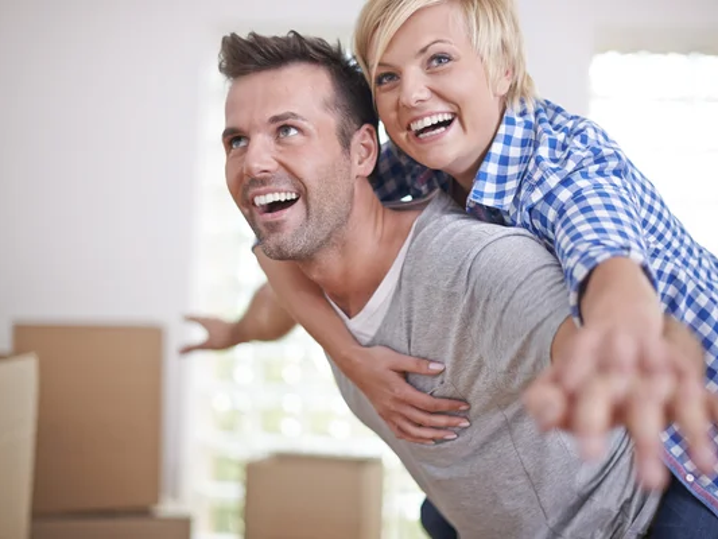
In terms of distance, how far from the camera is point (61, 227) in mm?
3071

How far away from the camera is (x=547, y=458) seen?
3.84 feet

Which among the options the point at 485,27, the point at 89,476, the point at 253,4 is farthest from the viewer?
the point at 253,4

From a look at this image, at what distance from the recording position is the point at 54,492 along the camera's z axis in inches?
102

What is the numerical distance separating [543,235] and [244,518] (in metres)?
1.71

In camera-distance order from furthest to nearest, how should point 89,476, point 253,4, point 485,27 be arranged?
point 253,4 → point 89,476 → point 485,27

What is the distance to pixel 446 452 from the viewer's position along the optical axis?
1.24 m

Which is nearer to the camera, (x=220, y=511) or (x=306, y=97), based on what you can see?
(x=306, y=97)

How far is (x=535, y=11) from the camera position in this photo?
292cm

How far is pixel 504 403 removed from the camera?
44.9 inches

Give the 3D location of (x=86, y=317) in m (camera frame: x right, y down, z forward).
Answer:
(-0.95, 0.17, 3.06)

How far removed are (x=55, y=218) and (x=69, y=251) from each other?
13cm

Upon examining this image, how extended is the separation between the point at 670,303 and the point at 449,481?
408 mm

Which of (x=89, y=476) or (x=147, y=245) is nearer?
(x=89, y=476)

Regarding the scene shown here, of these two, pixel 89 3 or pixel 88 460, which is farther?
pixel 89 3

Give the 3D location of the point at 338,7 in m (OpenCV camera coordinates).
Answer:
(-0.07, -0.90, 3.00)

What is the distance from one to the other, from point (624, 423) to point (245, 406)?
274 centimetres

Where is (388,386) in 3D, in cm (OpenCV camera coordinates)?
(4, 16, 122)

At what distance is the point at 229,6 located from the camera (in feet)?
9.96

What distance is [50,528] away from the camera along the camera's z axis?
2538 mm

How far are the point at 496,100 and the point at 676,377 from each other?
78 centimetres

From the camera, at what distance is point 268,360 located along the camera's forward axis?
128 inches

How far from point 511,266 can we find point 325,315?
0.47 m
